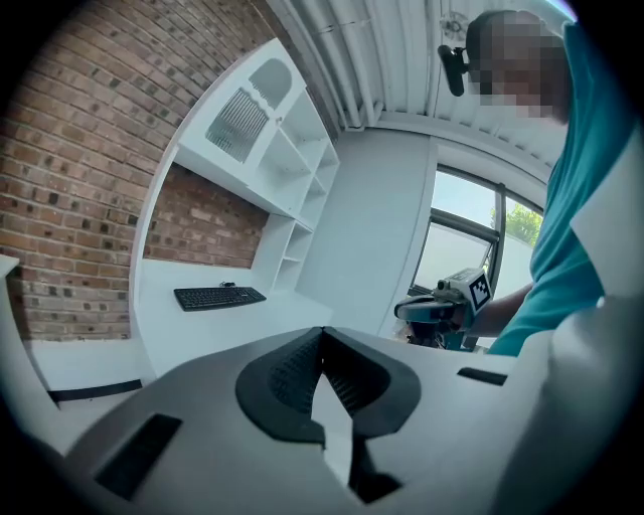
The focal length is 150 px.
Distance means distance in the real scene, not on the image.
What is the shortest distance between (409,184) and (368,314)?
1.258 m

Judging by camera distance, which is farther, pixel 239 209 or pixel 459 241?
pixel 459 241

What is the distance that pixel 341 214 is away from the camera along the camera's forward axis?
141.8 cm

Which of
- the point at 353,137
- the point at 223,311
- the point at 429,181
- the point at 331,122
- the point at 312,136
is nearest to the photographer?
the point at 223,311

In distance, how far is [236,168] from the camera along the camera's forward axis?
0.462 meters

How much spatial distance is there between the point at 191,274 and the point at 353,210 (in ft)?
4.366

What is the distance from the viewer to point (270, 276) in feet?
3.037

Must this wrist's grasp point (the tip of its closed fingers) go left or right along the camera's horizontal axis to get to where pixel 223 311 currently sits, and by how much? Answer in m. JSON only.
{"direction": "left", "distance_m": 0.396}

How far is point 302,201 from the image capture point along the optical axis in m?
0.907

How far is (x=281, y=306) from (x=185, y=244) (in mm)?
613

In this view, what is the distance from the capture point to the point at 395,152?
1315 millimetres

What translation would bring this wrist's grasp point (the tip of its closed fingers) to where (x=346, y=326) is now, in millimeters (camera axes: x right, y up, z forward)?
(224, -579, 1169)

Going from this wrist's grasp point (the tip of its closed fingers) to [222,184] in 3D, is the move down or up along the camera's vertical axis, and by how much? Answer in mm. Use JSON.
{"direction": "up", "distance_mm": 397}

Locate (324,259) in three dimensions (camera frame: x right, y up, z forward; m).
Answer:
(0.035, -0.027, 1.421)

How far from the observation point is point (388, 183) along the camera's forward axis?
130.9 centimetres

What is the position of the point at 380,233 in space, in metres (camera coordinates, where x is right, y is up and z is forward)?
(0.532, 0.198, 1.284)

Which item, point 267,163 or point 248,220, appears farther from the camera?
point 248,220

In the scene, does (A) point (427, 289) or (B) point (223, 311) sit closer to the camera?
(B) point (223, 311)

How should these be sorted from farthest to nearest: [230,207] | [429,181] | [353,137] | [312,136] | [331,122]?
1. [353,137]
2. [331,122]
3. [429,181]
4. [312,136]
5. [230,207]

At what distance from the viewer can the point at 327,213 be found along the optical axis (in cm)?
146.6

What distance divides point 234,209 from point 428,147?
1.903m

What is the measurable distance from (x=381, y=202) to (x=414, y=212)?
1.006 ft

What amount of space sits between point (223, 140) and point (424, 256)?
5.891 ft

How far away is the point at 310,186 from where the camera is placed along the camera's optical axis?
1.084m

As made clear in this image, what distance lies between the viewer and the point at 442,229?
1.371 m

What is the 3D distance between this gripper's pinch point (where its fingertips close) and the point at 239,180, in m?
0.602

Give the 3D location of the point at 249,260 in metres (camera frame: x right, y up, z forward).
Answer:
(-0.531, -0.029, 1.063)
